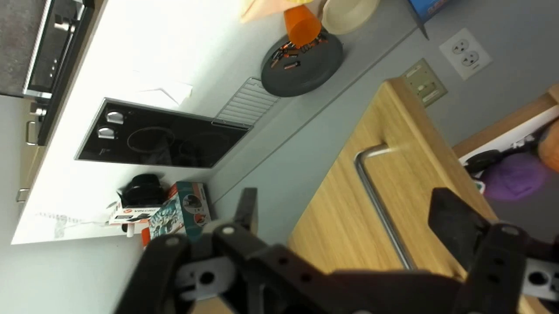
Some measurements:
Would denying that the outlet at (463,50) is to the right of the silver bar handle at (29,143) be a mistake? Yes
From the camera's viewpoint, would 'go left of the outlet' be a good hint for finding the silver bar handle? Yes
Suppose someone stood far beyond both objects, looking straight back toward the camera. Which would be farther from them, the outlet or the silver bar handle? The outlet
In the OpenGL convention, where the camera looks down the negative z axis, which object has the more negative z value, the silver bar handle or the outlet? The silver bar handle
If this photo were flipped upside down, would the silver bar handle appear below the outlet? No
